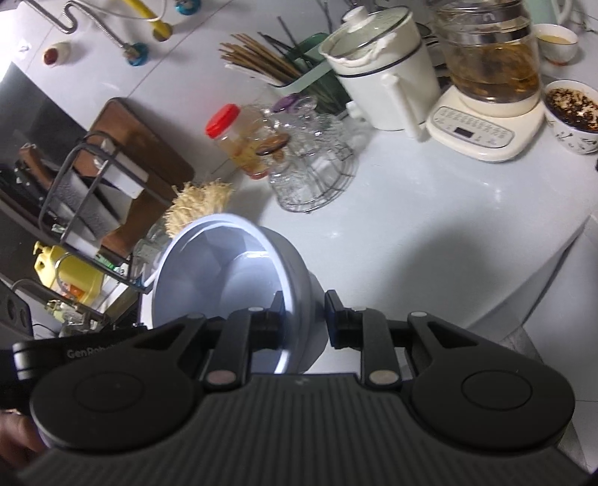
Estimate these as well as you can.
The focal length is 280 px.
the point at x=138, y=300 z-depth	28 in
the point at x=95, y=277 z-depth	34 in
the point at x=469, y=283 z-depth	11 in
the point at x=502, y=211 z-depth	11 in
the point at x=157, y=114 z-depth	22 in
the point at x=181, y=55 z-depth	19 in
